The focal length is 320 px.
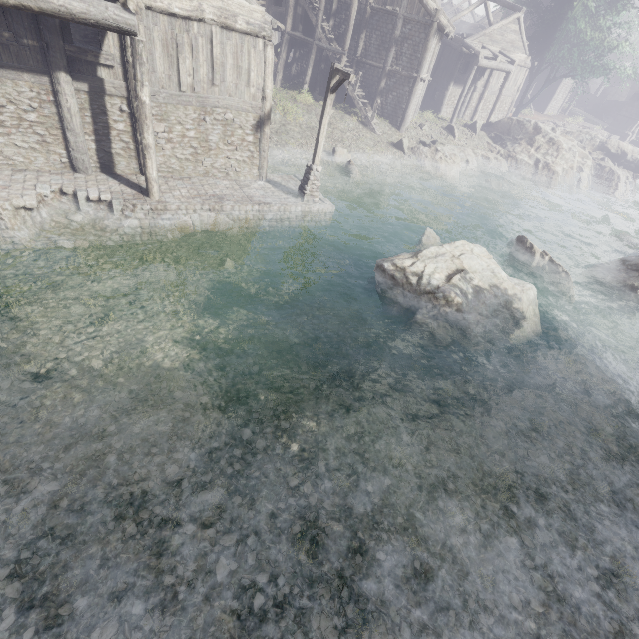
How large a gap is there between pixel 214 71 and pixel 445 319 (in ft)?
40.2

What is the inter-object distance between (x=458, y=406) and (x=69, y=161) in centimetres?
1540

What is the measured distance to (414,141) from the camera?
24.9 meters

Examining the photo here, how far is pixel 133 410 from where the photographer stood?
7.02m

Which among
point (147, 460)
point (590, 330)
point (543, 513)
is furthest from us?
point (590, 330)

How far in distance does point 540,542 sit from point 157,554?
7088mm

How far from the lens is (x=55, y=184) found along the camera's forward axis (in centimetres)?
1073

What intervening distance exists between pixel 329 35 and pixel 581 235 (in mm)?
22468

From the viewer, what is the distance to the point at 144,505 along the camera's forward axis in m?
5.72

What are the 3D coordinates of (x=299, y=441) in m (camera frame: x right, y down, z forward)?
(-0.46, 2.75, 7.17)

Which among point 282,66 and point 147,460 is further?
point 282,66

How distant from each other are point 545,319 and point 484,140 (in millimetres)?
23260

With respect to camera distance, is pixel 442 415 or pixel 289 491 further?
pixel 442 415

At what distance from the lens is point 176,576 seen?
16.6ft

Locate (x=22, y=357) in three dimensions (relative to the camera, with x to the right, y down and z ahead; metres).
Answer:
(-6.95, 0.90, 7.47)

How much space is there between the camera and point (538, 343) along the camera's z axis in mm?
11914

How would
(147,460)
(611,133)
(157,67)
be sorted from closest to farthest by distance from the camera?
(147,460), (157,67), (611,133)

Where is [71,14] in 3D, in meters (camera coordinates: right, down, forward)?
(-6.16, -7.57, 7.93)

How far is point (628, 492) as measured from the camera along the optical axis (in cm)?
728

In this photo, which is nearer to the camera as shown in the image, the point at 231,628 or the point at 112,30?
the point at 231,628

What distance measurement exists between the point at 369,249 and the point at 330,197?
461 centimetres

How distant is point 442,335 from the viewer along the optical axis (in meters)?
10.6

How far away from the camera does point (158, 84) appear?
1132cm
